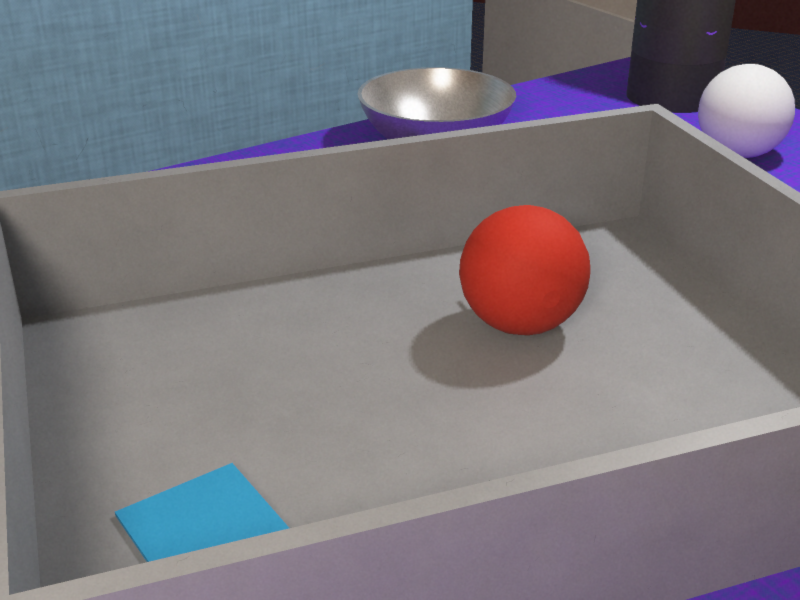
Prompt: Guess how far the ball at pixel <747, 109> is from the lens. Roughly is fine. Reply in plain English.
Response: 72 centimetres from the camera.

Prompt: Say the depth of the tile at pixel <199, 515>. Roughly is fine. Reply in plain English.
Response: 43 centimetres from the camera.

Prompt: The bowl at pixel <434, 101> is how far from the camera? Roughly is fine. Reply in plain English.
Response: Roughly 82 centimetres.

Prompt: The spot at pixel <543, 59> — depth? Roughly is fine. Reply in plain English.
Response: 281 centimetres from the camera.

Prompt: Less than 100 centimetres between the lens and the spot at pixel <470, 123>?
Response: Yep.

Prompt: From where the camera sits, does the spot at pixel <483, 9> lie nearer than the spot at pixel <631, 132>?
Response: Nope.

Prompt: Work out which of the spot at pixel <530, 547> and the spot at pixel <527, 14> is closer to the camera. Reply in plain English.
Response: That's the spot at pixel <530, 547>.

